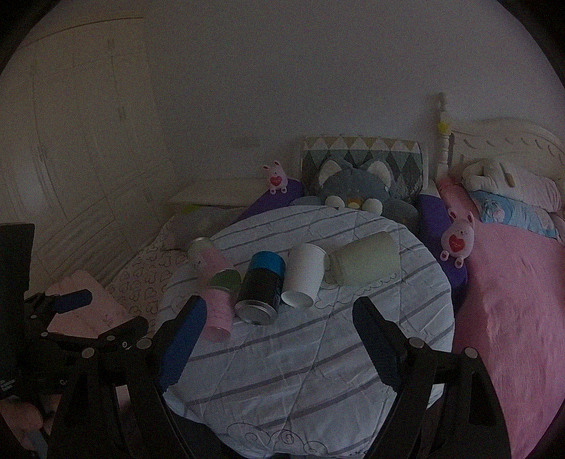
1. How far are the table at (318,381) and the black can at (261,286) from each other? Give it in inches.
6.2
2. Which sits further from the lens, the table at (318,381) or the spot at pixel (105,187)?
spot at pixel (105,187)
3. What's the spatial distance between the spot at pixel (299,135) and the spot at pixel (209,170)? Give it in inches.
36.0
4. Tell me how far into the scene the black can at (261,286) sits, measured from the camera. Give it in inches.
12.4
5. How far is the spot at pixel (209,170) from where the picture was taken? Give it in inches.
70.2
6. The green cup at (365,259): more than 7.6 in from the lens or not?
Yes
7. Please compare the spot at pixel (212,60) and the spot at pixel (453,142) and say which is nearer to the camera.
spot at pixel (453,142)
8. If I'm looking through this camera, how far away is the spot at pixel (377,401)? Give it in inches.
7.5
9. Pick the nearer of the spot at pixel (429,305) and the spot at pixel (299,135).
spot at pixel (429,305)
